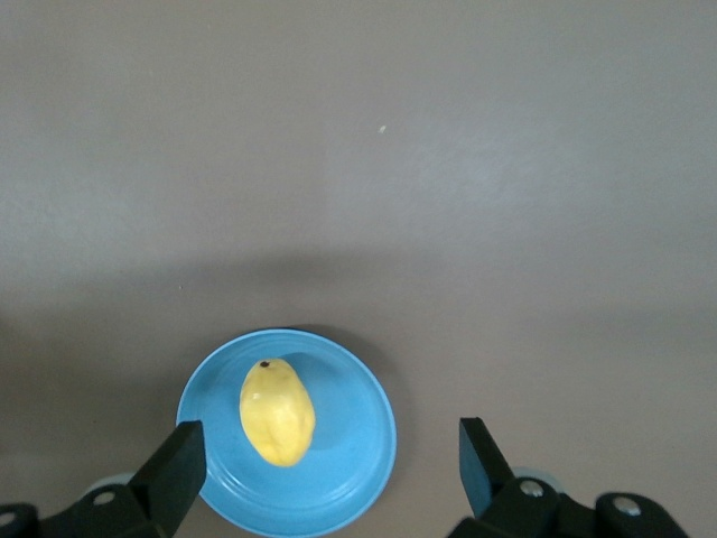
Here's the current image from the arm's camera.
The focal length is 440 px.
<question>The blue plate at [312, 498] remains still. In the picture, must the yellow potato travel down or up to get to it? Answer in JSON.</question>
<answer>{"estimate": "down"}</answer>
<question>For grasp planning: is the width of the yellow potato less than 0.1m? Answer in JSON.</question>
<answer>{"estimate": true}</answer>
